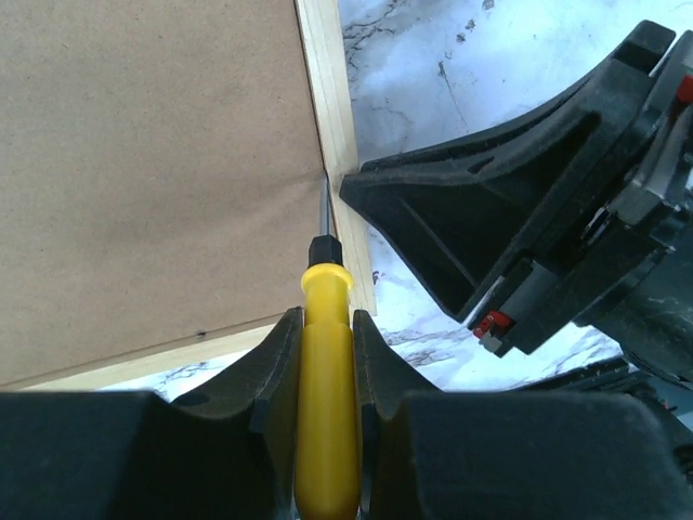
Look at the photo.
Compared to the surface at 125,91, how much farther from the lens is the surface at 325,172? I need it in cm. A rough figure will do.
4
Compared to the surface at 388,198, how much farther from the lens is the surface at 56,313? I need it in cm. A rough figure will do.
3
What's the spatial distance between the surface at 118,207 and the surface at 263,166? I need it in cm. A rough figure will do.
7
camera to the surface at 263,166 distance pls
I need it in cm. A rough figure will do.
19
Based on this photo, what's the distance between the surface at 325,172 and the surface at 56,313? I need it in cm. A rough figure will do.
15
What is the distance between the camera and the surface at 316,118? I need it in cm. A rough figure will do.
18
What is the distance between the camera and the surface at 118,207? I need it in cm. A rough figure will do.
19
